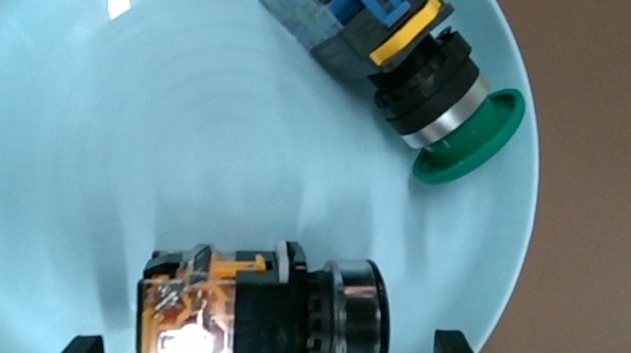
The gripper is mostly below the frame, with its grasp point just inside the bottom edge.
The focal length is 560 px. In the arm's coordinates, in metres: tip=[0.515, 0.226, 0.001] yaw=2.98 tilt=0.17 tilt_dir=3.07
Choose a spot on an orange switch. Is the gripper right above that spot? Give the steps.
Orange switch: at (262, 323)
Spot straight below the gripper: (272, 345)
Offset right in the image ≈ -0.003 m
Offset up in the image ≈ 0.014 m
Image right, in the arm's axes = (cos(yaw), sin(yaw)) = (cos(2.98), sin(2.98)) = (-0.987, 0.161)
Image up, in the arm's axes = (-sin(yaw), cos(yaw)) = (-0.161, -0.987)
Move = offset right × image right + offset up × image up = -0.003 × (-0.987, 0.161) + 0.014 × (-0.161, -0.987) = (0.001, -0.014) m
New position = tip + move = (0.515, 0.226) + (0.001, -0.014) = (0.516, 0.212) m
Distance to move = √(0.001² + (-0.014)²) = 0.014 m
Lined up (within 0.02 m)? 0.014 < 0.02, so yes
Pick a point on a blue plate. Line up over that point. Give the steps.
Blue plate: at (17, 158)
Spot straight below the gripper: (272, 345)
Offset right in the image ≈ -0.070 m
Offset up in the image ≈ 0.057 m
Image right, in the arm's axes = (cos(yaw), sin(yaw)) = (cos(2.98), sin(2.98)) = (-0.987, 0.161)
Image up, in the arm's axes = (-sin(yaw), cos(yaw)) = (-0.161, -0.987)
Move = offset right × image right + offset up × image up = -0.070 × (-0.987, 0.161) + 0.057 × (-0.161, -0.987) = (0.060, -0.068) m
New position = tip + move = (0.515, 0.226) + (0.060, -0.068) = (0.575, 0.158) m
Distance to move = √(0.060² + (-0.068)²) = 0.091 m
Lined up before the move (within 0.02 m)? 0.091 ≥ 0.02, so no
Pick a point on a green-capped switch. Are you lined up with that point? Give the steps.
Green-capped switch: at (397, 43)
Spot straight below the gripper: (272, 345)
Offset right in the image ≈ 0.033 m
Offset up in the image ≈ 0.086 m
Image right, in the arm's axes = (cos(yaw), sin(yaw)) = (cos(2.98), sin(2.98)) = (-0.987, 0.161)
Image up, in the arm's axes = (-sin(yaw), cos(yaw)) = (-0.161, -0.987)
Move = offset right × image right + offset up × image up = 0.033 × (-0.987, 0.161) + 0.086 × (-0.161, -0.987) = (-0.046, -0.080) m
New position = tip + move = (0.515, 0.226) + (-0.046, -0.080) = (0.469, 0.146) m
Distance to move = √((-0.046)² + (-0.080)²) = 0.092 m
Lined up (within 0.02 m)? 0.092 ≥ 0.02, so no
